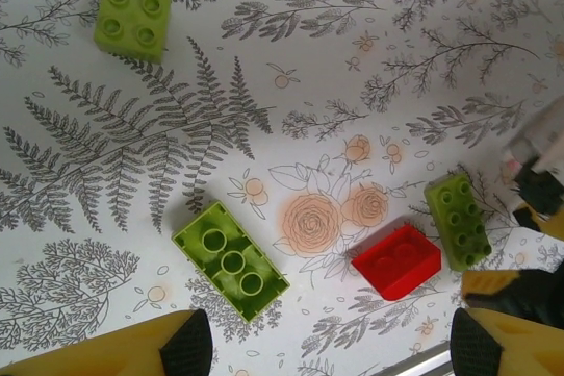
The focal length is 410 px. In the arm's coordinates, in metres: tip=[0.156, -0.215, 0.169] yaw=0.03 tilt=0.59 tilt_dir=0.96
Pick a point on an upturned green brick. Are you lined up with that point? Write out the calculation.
Upturned green brick: pixel (230, 260)
Spot straight below the gripper: (236, 245)
Offset right in the picture ≈ -0.002 m
Offset up in the picture ≈ -0.008 m
Picture right, in the arm's axes = (cos(yaw), sin(yaw)) = (cos(0.03), sin(0.03)) = (1.000, 0.030)
Picture up, in the arm's axes = (-sin(yaw), cos(yaw)) = (-0.030, 1.000)
Move = offset right × picture right + offset up × picture up = -0.002 × (1.000, 0.030) + (-0.008) × (-0.030, 1.000) = (-0.002, -0.008) m
Goal = tip + move = (0.156, -0.215) + (-0.002, -0.008) = (0.154, -0.223) m
Distance to move = √((-0.002)² + (-0.008)²) = 0.008 m
Lined up (within 0.02 m)? 0.008 < 0.02, so yes
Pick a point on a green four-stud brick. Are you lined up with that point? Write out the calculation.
Green four-stud brick: pixel (133, 22)
Spot straight below the gripper: (236, 245)
Offset right in the picture ≈ -0.050 m
Offset up in the picture ≈ 0.118 m
Picture right, in the arm's axes = (cos(yaw), sin(yaw)) = (cos(0.03), sin(0.03)) = (1.000, 0.030)
Picture up, in the arm's axes = (-sin(yaw), cos(yaw)) = (-0.030, 1.000)
Move = offset right × picture right + offset up × picture up = -0.050 × (1.000, 0.030) + 0.118 × (-0.030, 1.000) = (-0.054, 0.116) m
Goal = tip + move = (0.156, -0.215) + (-0.054, 0.116) = (0.102, -0.099) m
Distance to move = √((-0.054)² + 0.116²) = 0.128 m
Lined up (within 0.02 m)? 0.128 ≥ 0.02, so no
